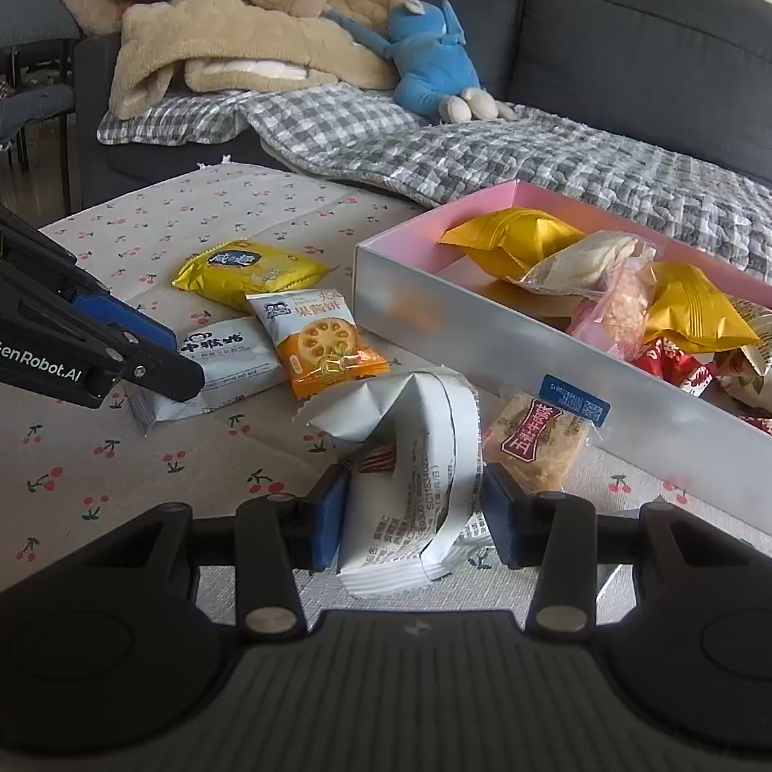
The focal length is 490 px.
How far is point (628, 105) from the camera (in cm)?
71.0
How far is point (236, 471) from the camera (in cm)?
18.0
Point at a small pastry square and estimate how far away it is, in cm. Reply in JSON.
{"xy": [539, 435], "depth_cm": 18.2}
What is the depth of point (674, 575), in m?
0.06
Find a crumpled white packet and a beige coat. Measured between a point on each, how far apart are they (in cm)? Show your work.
Crumpled white packet: pixel (413, 441), depth ≈ 12.4 cm
Beige coat: pixel (221, 11), depth ≈ 60.1 cm
Difference in the image plane ≈ 66.3 cm
Depth difference = 60.1 - 12.4 = 47.7 cm
Straight-line distance = sqrt(difference in the image plane^2 + depth difference^2) = sqrt(66.3^2 + 47.7^2) = 81.7 cm
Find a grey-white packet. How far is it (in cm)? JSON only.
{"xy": [221, 355], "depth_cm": 21.8}
